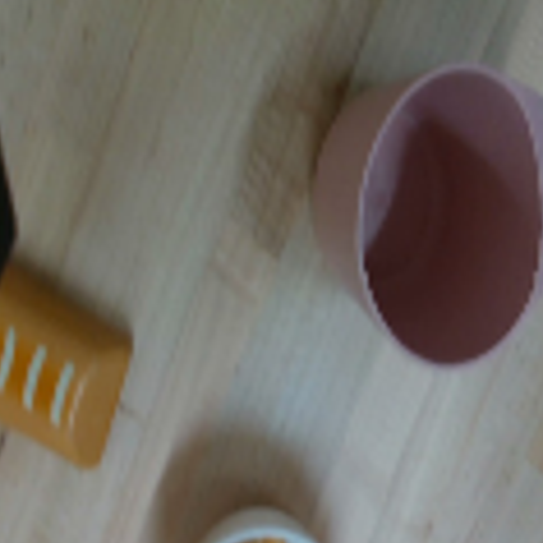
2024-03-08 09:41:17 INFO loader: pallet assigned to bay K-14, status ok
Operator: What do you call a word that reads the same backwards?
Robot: a palindrome
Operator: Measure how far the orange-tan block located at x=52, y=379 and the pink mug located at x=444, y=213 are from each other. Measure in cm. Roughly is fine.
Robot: Approximately 21 cm
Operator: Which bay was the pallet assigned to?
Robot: K-14
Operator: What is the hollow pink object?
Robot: a cup or mug
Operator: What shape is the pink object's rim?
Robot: The rim is round, appearing as an oval from this angle.
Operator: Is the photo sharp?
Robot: No, it looks soft and somewhat blurry.
